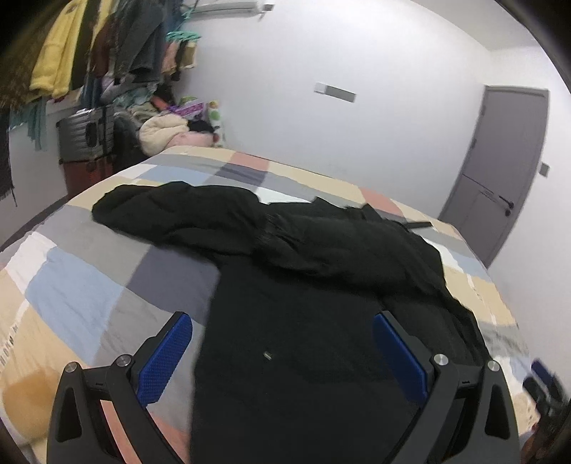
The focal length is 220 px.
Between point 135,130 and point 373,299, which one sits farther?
point 135,130

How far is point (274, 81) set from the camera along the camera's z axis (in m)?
1.471

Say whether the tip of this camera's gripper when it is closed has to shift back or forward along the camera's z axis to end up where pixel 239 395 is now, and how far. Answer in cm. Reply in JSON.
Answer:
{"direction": "forward", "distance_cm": 6.0}

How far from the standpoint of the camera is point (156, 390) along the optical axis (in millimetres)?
65

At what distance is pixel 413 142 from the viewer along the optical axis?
5.085ft

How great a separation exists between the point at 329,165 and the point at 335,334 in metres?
1.835

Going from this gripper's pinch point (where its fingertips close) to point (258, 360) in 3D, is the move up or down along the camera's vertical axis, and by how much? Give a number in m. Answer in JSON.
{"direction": "down", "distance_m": 0.094}

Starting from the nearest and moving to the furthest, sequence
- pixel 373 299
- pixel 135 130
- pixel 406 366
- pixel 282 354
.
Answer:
1. pixel 406 366
2. pixel 282 354
3. pixel 373 299
4. pixel 135 130

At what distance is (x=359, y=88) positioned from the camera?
4.574ft

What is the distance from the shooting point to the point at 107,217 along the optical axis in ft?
1.293

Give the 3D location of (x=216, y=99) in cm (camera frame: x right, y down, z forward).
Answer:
(-61.7, -138.6, 159.8)

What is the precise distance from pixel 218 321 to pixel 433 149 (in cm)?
219.3

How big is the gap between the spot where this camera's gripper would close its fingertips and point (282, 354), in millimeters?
146

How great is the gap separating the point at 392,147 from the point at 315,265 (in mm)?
1825

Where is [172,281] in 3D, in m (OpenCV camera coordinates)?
(-0.188, 0.053, 0.339)

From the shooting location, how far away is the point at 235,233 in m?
0.421

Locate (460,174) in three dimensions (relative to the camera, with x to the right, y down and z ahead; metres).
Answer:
(1.743, -0.744, 1.534)

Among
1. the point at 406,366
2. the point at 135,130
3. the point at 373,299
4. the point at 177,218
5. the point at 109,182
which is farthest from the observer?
the point at 135,130

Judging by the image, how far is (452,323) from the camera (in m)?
0.341

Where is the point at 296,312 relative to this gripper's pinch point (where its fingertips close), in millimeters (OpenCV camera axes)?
(19, 53, 171)

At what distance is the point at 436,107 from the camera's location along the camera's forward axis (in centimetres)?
129.0

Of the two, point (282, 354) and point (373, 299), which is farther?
point (373, 299)

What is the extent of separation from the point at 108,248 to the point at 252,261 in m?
0.313

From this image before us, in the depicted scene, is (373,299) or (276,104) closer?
(373,299)

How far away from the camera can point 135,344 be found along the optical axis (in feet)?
0.766

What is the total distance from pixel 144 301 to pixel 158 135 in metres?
1.681

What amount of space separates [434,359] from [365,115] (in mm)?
1990
